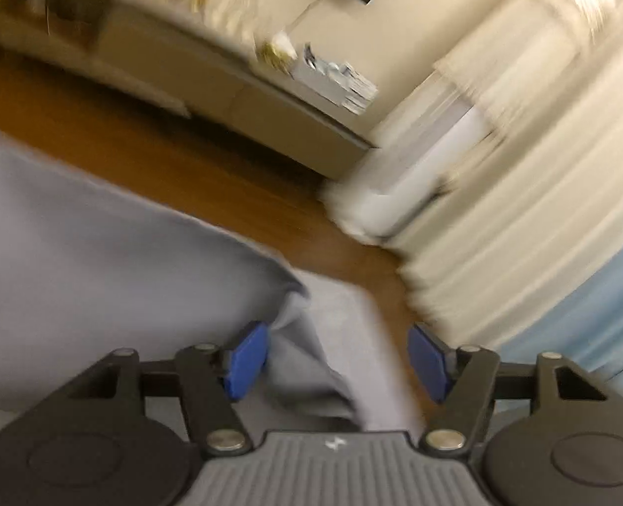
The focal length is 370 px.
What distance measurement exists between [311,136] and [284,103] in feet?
0.639

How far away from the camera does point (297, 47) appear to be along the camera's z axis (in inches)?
57.92

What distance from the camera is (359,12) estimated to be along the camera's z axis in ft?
4.632

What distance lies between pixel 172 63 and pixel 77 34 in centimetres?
42.1

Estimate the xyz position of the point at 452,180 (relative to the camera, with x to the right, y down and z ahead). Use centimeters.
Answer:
(67.2, -35.1, 166.7)

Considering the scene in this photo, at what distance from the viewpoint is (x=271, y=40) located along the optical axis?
1.356 m

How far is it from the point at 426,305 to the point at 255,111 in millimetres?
1205

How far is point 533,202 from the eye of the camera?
1.473 m

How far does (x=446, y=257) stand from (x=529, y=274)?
441mm

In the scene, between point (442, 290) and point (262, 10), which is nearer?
point (262, 10)

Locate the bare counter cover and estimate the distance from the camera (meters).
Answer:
(360,330), 0.461 meters

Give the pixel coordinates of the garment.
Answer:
[300, 355]

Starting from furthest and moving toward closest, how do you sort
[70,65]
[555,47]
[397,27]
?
[397,27], [555,47], [70,65]

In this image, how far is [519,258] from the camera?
1.487 metres

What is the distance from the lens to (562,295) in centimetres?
133.6

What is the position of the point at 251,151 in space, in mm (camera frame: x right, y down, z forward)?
(-293, -486, 1728)

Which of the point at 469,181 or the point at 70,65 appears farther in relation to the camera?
the point at 469,181

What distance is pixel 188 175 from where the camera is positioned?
1.292 meters

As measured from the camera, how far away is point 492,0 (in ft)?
4.607
